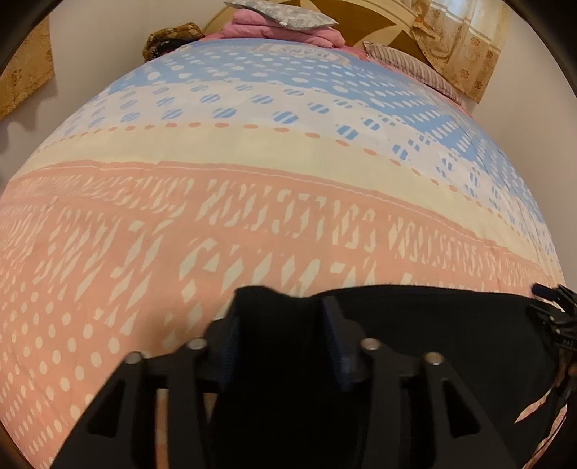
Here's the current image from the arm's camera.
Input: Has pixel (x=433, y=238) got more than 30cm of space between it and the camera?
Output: no
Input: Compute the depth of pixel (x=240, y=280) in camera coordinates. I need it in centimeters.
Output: Relative to the camera, pixel (x=240, y=280) sits at a depth of 13cm.
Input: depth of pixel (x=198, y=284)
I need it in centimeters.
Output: The camera sees pixel (x=198, y=284) at a depth of 13cm.
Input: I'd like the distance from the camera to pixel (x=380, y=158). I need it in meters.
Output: From the lens, pixel (x=380, y=158) is about 0.22m away.
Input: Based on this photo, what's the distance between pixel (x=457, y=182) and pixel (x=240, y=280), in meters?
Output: Going straight from pixel (x=457, y=182) to pixel (x=240, y=280) covers 0.33m.
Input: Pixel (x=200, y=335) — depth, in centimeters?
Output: Pixel (x=200, y=335) is at a depth of 11cm.
